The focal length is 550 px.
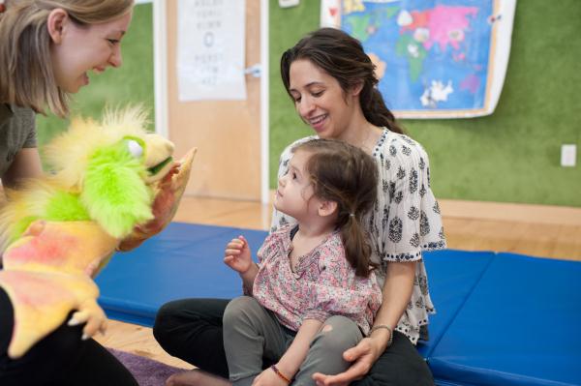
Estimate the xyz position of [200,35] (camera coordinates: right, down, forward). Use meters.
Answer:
(-0.63, -1.12, 3.92)

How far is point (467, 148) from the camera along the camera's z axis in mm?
3172

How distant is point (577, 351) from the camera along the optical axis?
1226 millimetres

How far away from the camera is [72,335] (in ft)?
2.56

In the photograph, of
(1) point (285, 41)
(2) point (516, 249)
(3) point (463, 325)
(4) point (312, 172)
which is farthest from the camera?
(1) point (285, 41)

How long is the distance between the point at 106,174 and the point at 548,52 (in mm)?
2740

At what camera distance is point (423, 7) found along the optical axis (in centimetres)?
309

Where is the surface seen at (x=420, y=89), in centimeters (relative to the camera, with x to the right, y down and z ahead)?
(74, -59, 317)

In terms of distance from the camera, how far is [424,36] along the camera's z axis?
3105 mm

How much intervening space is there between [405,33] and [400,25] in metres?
0.05

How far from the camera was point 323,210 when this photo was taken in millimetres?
1063

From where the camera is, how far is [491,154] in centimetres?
312

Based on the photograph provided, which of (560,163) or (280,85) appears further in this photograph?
(280,85)

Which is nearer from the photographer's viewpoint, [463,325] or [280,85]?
[463,325]

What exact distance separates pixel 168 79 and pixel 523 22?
247 cm

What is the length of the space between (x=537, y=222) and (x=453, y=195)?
48 cm

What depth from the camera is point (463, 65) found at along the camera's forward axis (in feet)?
9.97

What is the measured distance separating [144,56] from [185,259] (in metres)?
2.63

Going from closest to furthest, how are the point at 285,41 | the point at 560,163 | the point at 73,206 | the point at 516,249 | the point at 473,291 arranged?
the point at 73,206, the point at 473,291, the point at 516,249, the point at 560,163, the point at 285,41

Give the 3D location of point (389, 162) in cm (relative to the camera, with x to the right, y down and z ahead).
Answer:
(20, -6, 113)

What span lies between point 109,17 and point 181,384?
79 centimetres

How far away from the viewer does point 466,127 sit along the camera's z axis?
3.15 metres

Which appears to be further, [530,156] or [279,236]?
[530,156]
